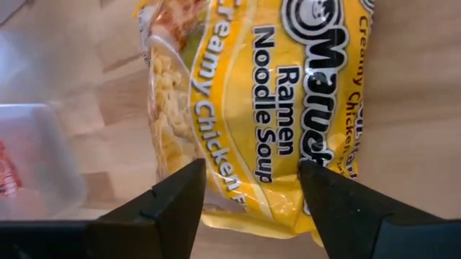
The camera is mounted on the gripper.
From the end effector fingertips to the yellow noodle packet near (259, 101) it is 3 centimeters.
